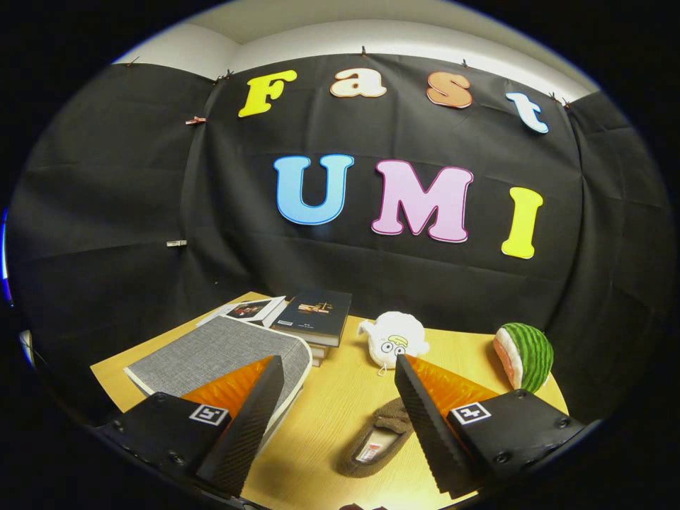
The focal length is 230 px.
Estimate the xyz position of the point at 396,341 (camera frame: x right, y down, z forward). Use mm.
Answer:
(137, 241, 517)

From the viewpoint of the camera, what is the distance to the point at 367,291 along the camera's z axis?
0.894 metres

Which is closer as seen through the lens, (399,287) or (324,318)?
(324,318)

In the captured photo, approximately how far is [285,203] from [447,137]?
70.3 centimetres

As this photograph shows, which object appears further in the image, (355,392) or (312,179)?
(312,179)

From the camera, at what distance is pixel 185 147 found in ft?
2.859

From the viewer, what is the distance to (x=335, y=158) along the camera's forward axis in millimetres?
813

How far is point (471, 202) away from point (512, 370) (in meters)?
0.654

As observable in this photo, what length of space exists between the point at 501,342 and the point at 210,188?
131.3 centimetres

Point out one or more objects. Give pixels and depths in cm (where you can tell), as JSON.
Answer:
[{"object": "plush toy", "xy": [393, 340], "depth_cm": 52.1}, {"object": "watermelon plush", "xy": [524, 357], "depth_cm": 36.1}, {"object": "grey box", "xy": [218, 353]}, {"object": "table", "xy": [323, 411], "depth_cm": 36.8}]

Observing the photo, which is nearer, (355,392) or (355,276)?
(355,392)

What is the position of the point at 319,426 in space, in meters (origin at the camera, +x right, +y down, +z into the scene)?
(-0.043, 0.372, 0.325)

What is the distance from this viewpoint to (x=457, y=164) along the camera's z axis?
2.359 ft

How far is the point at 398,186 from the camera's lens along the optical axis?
2.584ft

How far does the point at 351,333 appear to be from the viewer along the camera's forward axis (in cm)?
70.3

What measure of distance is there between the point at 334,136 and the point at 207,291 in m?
1.001

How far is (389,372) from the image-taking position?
50.6cm

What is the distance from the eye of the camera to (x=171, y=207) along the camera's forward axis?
897 mm
